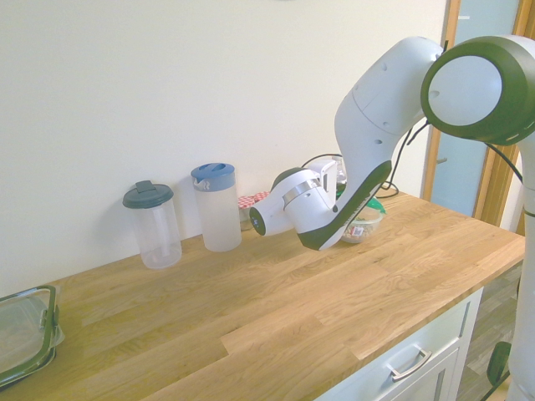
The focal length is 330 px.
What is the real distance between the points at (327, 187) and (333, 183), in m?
0.023
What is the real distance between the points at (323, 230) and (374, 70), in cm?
30.0
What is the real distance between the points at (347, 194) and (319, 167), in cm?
24.0
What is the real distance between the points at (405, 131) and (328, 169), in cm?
33.0
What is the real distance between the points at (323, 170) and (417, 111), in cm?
35.3
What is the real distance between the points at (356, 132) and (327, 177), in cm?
32.6
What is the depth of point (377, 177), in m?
0.528
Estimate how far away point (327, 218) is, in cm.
62.7
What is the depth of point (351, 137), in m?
0.510
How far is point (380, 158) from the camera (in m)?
0.518
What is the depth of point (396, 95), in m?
0.440
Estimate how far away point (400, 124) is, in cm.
46.8
